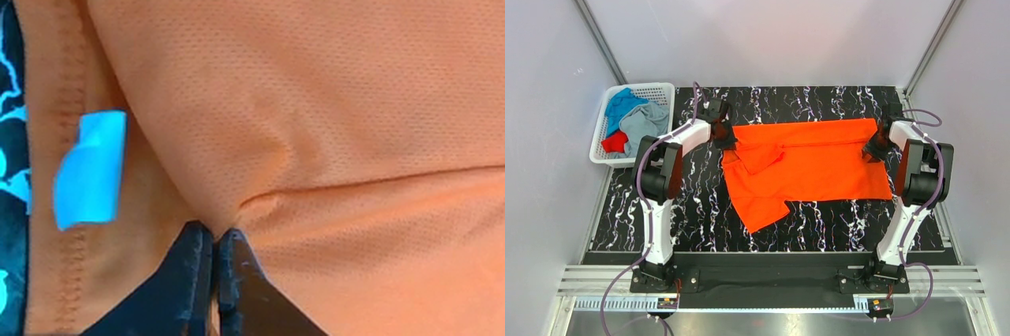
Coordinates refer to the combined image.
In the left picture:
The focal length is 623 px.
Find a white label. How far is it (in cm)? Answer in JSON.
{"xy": [90, 169], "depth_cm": 14.1}
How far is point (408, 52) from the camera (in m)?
0.15
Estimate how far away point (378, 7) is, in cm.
14.9
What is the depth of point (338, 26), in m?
0.15
